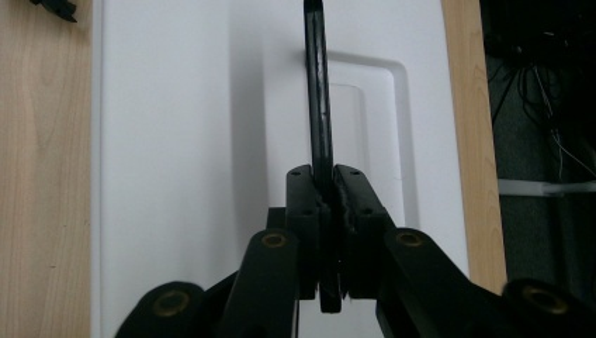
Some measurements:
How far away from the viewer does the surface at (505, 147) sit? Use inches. Roughly 53.7 in.
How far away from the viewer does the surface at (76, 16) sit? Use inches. Roughly 9.3 in.
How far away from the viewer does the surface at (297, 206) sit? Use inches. Roughly 3.3 in.
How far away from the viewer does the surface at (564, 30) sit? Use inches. Roughly 49.1 in.
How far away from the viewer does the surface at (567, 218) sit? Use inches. Roughly 58.1 in.
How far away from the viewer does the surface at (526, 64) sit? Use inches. Roughly 56.8 in.
